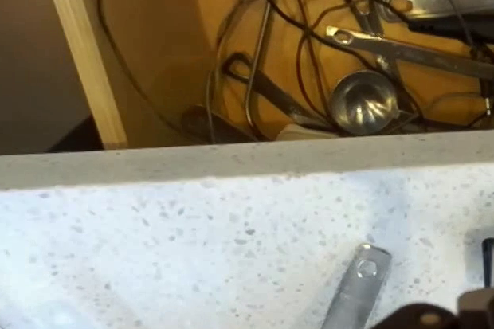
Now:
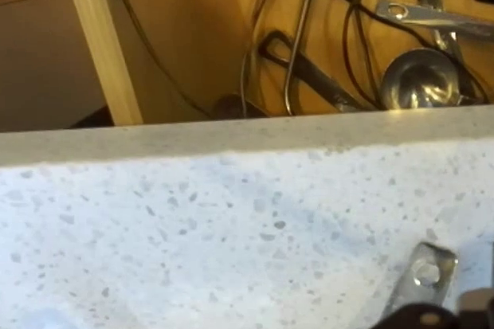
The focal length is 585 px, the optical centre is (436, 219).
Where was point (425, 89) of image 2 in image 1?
[368, 104]
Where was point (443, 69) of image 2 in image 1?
[383, 88]
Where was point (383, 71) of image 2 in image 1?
[332, 88]
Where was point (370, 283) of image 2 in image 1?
[323, 276]
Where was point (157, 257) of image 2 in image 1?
[150, 258]
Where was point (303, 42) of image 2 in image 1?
[262, 61]
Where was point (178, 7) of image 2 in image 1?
[152, 37]
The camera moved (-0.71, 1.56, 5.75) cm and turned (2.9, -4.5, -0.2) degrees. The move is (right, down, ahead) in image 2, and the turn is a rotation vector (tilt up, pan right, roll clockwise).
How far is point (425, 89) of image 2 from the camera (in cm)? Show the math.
Match in image 1: (368, 104)
Lens distortion: small
With the camera's turn undone = (368, 104) rotated by (-2.9, 4.5, 0.2) degrees = (415, 135)
Shift in y = 135 − 89 = 46 px
Pixels from centre = 135 − 219 = -84 px
Depth = (focal length × move down − pixels from centre × move ahead) ÷ shift = (585 × 1.56 − (-84) × 5.75) ÷ 46 = (912.6 − (-483)) ÷ 46 = 1395.6 ÷ 46 = 30.3 cm
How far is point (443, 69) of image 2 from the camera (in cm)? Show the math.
Match in image 1: (383, 88)
Lens distortion: small
With the camera's turn undone = (383, 88) rotated by (-2.9, 4.5, 0.2) degrees = (430, 119)
Shift in y = 119 − 69 = 50 px
Pixels from centre = 119 − 219 = -100 px
Depth = (focal length × move down − pixels from centre × move ahead) ÷ shift = (585 × 1.56 − (-100) × 5.75) ÷ 50 = (912.6 − (-575)) ÷ 50 = 1487.6 ÷ 50 = 29.8 cm
